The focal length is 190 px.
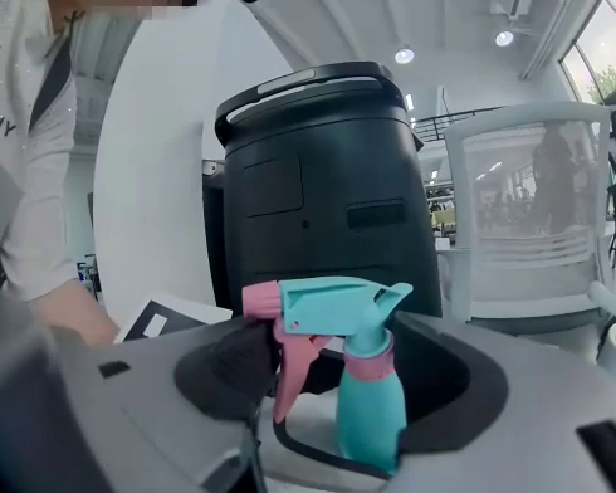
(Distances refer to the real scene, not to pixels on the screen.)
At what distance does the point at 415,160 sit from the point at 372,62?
229mm

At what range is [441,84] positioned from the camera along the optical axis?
3277 mm

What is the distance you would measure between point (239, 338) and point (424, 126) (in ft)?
20.504

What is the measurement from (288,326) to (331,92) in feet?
1.484

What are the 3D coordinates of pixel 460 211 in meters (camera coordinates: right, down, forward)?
(0.375, -0.078, 0.373)

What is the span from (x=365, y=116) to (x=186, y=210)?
0.445m

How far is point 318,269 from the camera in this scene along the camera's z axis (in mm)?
387

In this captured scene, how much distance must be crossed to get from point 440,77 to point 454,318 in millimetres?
6290

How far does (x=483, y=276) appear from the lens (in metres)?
0.364

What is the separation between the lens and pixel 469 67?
8.266 feet

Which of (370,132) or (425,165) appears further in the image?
(425,165)

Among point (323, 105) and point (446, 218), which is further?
point (446, 218)

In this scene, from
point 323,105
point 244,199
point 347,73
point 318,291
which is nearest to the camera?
point 318,291

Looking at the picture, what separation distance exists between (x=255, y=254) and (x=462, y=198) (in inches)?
20.17

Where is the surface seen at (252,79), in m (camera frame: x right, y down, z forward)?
(-0.686, -1.799, 1.622)

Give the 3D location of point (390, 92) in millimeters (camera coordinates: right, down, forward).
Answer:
(169, -329, 303)

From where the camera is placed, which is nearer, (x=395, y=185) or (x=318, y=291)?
(x=318, y=291)

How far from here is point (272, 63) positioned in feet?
6.065

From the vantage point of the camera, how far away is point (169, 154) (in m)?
0.351

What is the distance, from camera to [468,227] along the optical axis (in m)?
0.372

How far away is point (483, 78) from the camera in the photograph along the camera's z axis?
2.508 m

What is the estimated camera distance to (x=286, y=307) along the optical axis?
0.282ft

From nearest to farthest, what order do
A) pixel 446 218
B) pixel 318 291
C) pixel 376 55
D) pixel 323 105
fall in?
pixel 318 291 < pixel 323 105 < pixel 446 218 < pixel 376 55
